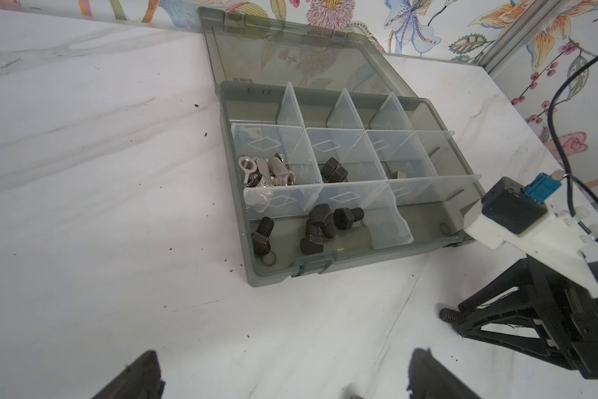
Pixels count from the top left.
1. Consider two claims. First: the black screw at (260, 237) is farther from the lens than the lid. Second: the lid is farther from the lens than the black screw at (260, 237). Which one is correct, the second claim or the first claim?
(a) the first claim
(b) the second claim
b
2. Moving straight at a fixed speed, which of the black screw at (260, 237) or the lid would take the camera more seconds to touch?
(a) the lid
(b) the black screw
a
